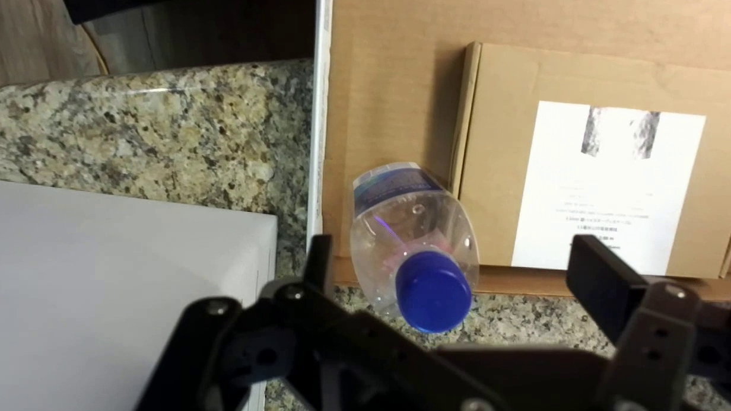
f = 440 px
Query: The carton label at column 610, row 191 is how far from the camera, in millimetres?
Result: 326 millimetres.
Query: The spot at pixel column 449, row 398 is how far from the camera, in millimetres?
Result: 71 millimetres.
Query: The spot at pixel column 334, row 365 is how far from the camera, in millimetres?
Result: 93 millimetres.
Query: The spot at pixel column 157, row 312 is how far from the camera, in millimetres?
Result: 176 millimetres.
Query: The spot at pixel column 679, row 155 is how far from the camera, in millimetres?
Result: 320 millimetres.
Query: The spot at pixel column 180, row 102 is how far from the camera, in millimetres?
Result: 327 millimetres.
